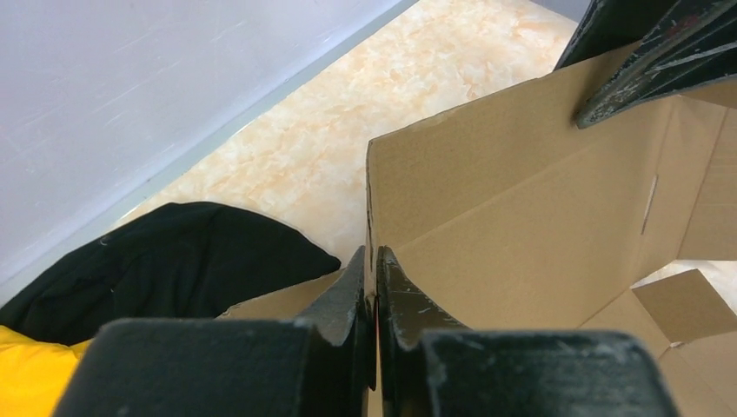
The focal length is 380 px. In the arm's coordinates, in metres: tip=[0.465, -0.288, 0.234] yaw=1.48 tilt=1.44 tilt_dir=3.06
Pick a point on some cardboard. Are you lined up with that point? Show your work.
Cardboard: at (533, 210)
Going straight down, the gripper lands at: (374, 257)
Gap right in the image ≈ 0.082 m
Gap up in the image ≈ 0.041 m
Image right, in the arm's axes = (cos(yaw), sin(yaw)) = (cos(1.48), sin(1.48)) = (0.091, 0.996)
Image up, in the arm's axes = (-sin(yaw), cos(yaw)) = (-0.996, 0.091)
Move = gap right × image right + gap up × image up = 0.082 × (0.091, 0.996) + 0.041 × (-0.996, 0.091) = (-0.033, 0.085) m
New position = tip + move = (0.465, -0.288) + (-0.033, 0.085) = (0.432, -0.203) m
Distance to move = √((-0.033)² + 0.085²) = 0.091 m
Lined up (within 0.02 m)? 0.091 ≥ 0.02, so no
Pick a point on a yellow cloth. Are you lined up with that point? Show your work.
Yellow cloth: at (36, 362)
Going straight down, the gripper lands at: (374, 257)
Gap right in the image ≈ -0.247 m
Gap up in the image ≈ -0.016 m
Image right, in the arm's axes = (cos(yaw), sin(yaw)) = (cos(1.48), sin(1.48)) = (0.091, 0.996)
Image up, in the arm's axes = (-sin(yaw), cos(yaw)) = (-0.996, 0.091)
Move = gap right × image right + gap up × image up = -0.247 × (0.091, 0.996) + (-0.016) × (-0.996, 0.091) = (-0.007, -0.247) m
New position = tip + move = (0.465, -0.288) + (-0.007, -0.247) = (0.458, -0.535) m
Distance to move = √((-0.007)² + (-0.247)²) = 0.247 m
Lined up (within 0.02 m)? 0.247 ≥ 0.02, so no
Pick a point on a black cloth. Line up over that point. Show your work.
Black cloth: at (201, 255)
Going straight down, the gripper lands at: (374, 257)
Gap right in the image ≈ -0.174 m
Gap up in the image ≈ 0.088 m
Image right, in the arm's axes = (cos(yaw), sin(yaw)) = (cos(1.48), sin(1.48)) = (0.091, 0.996)
Image up, in the arm's axes = (-sin(yaw), cos(yaw)) = (-0.996, 0.091)
Move = gap right × image right + gap up × image up = -0.174 × (0.091, 0.996) + 0.088 × (-0.996, 0.091) = (-0.103, -0.165) m
New position = tip + move = (0.465, -0.288) + (-0.103, -0.165) = (0.362, -0.453) m
Distance to move = √((-0.103)² + (-0.165)²) = 0.195 m
Already lined up (within 0.02 m)? 0.195 ≥ 0.02, so no
